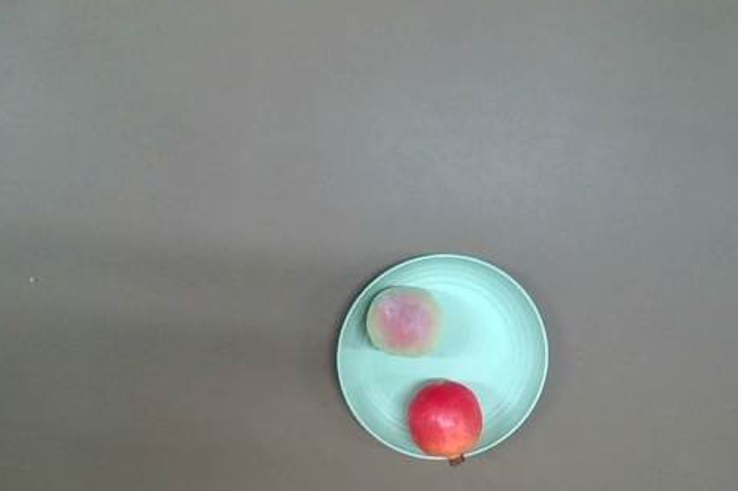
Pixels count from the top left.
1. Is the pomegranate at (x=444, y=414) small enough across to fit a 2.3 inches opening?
no
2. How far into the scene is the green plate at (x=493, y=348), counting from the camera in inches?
26.3
